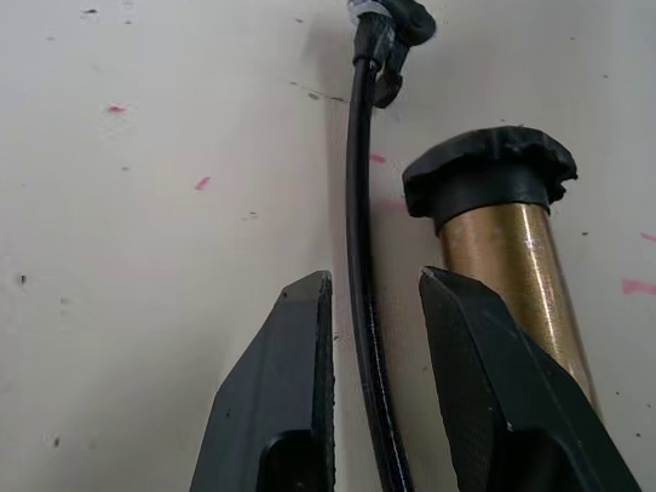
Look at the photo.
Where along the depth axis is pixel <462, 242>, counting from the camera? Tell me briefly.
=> Approximately 0.117 m.
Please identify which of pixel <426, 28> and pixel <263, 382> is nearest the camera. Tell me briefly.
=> Closer: pixel <263, 382>
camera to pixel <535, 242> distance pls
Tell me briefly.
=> 0.113 m or so.
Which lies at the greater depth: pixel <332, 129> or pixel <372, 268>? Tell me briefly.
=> Pixel <332, 129>, by depth.
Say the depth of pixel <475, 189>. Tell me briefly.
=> Estimated at 0.118 m.
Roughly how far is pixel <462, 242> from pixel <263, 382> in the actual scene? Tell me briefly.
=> roughly 0.068 m
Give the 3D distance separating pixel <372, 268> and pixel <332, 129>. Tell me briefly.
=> That's roughly 0.049 m.
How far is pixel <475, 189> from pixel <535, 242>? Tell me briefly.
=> It's about 0.019 m.
